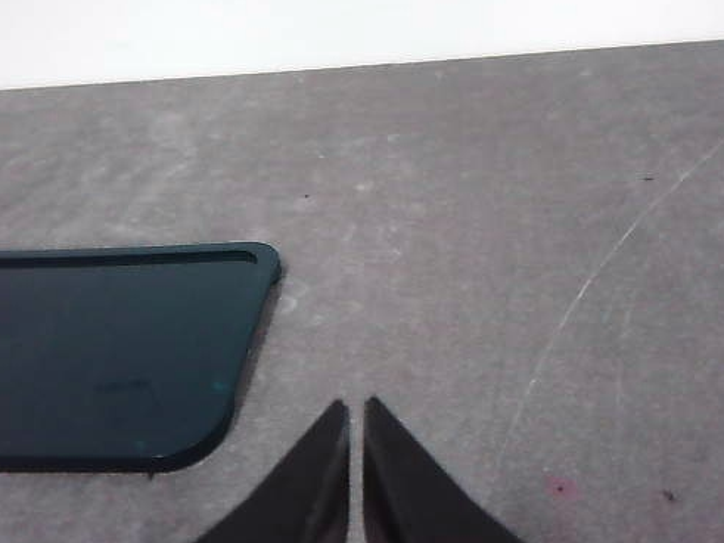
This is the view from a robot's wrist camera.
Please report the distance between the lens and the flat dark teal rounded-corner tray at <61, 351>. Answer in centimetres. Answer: 33.5 centimetres
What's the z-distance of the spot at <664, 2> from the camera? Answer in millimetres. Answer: 637 millimetres
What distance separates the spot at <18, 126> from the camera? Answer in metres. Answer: 0.626 metres
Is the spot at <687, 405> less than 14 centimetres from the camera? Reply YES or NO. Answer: NO
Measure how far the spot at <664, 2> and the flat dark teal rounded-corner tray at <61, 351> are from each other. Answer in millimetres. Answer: 611 millimetres
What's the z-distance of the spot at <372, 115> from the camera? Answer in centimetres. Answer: 57.3 centimetres
